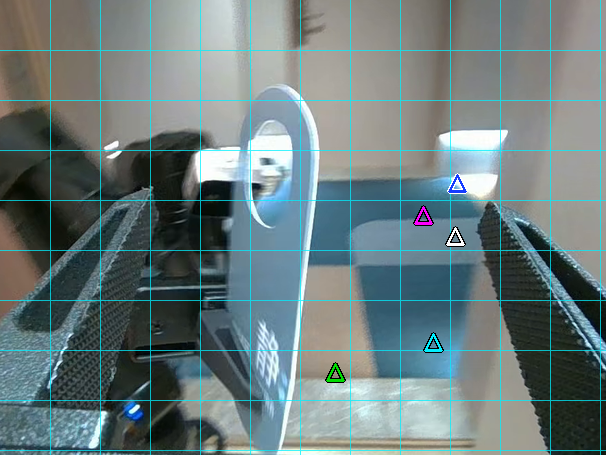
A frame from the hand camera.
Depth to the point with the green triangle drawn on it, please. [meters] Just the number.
1.46
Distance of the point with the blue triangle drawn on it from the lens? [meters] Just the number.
2.82
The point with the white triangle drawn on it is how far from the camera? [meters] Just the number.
2.26
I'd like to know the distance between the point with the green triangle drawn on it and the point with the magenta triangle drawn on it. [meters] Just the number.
1.27
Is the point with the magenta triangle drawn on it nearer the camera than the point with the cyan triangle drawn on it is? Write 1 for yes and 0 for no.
0
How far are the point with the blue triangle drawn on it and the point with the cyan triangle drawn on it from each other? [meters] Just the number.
1.50
